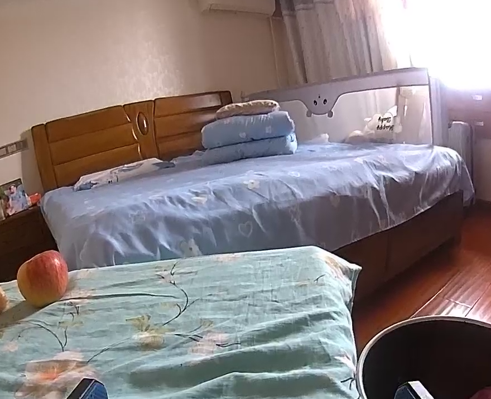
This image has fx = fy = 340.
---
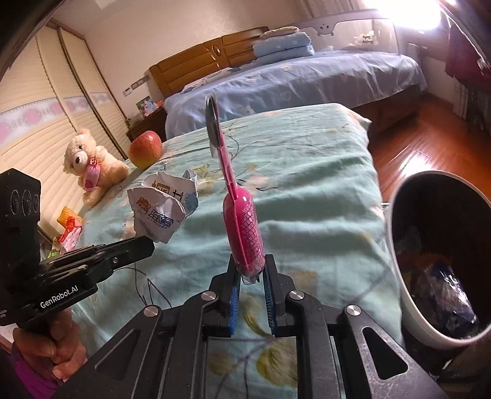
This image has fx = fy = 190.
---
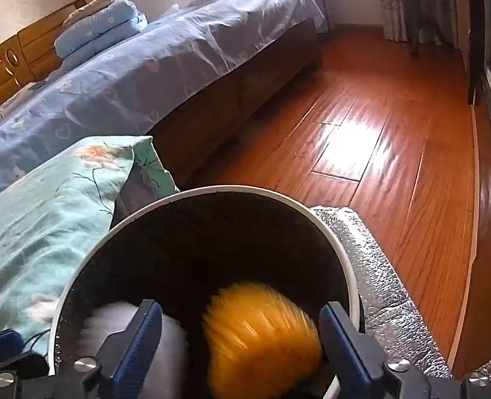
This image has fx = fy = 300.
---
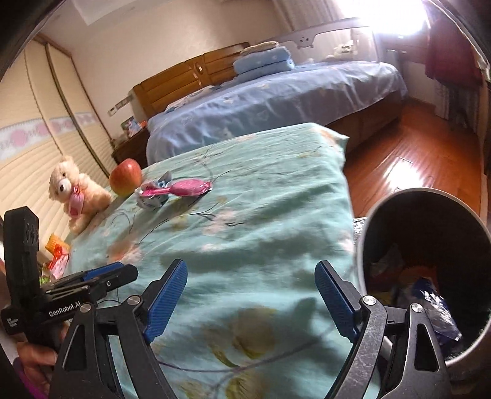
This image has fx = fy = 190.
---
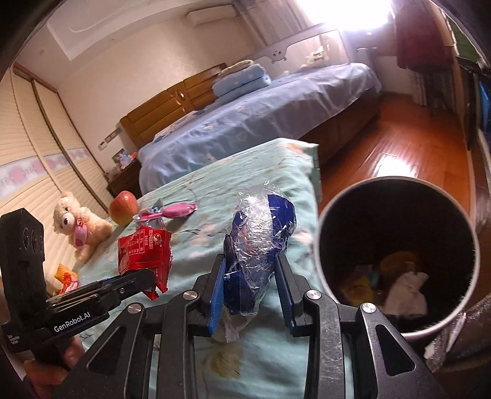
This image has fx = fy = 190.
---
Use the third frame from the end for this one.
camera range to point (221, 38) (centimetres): 92
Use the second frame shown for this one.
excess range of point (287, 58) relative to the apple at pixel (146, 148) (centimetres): 87
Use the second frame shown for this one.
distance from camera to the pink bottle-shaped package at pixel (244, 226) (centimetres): 8
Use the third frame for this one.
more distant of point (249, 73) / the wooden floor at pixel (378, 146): point (249, 73)
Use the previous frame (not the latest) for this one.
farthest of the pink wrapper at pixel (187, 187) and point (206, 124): point (206, 124)
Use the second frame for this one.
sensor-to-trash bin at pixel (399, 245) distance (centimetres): 20
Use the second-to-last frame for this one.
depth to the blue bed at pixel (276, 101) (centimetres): 57
